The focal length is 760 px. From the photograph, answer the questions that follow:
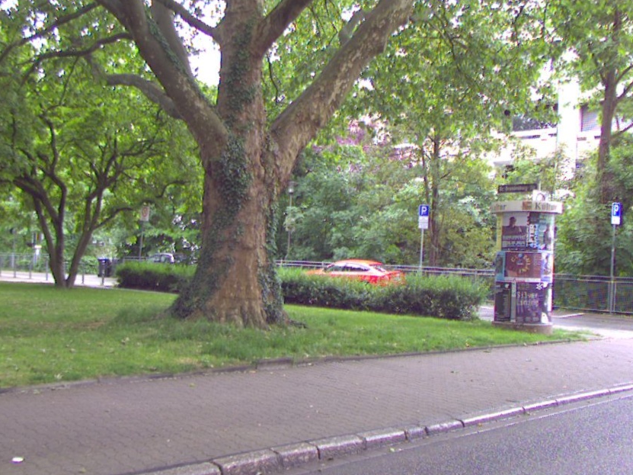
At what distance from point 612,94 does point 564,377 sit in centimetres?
1894

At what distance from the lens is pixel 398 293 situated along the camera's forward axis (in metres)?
22.1

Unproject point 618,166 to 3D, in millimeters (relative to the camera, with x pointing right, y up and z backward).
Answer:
(10001, 2257, -27195)

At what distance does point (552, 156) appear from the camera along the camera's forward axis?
1470 inches

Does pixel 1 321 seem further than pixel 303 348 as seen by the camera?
Yes

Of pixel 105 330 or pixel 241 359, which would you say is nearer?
pixel 241 359

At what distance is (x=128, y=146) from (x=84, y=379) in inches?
759

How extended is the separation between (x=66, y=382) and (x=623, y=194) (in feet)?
79.2

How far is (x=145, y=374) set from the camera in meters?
8.53

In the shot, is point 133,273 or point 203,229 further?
point 133,273

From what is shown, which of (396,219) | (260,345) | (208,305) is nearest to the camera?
(260,345)

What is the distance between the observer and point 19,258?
160 feet

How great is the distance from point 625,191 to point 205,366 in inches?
845

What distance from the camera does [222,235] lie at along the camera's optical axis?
39.9 ft

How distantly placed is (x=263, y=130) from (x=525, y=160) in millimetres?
29347

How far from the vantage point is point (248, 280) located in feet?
40.1

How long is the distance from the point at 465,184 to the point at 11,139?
21263mm

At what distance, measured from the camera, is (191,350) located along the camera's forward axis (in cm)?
987

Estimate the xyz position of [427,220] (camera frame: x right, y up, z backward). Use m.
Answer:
(4.14, 0.58, -29.94)

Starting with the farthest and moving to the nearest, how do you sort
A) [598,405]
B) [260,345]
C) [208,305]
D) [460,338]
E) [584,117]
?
[584,117]
[460,338]
[208,305]
[260,345]
[598,405]

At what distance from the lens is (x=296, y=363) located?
34.0 ft

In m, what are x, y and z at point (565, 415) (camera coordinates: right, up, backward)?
(2.71, -1.89, -8.70)

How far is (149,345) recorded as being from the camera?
390 inches
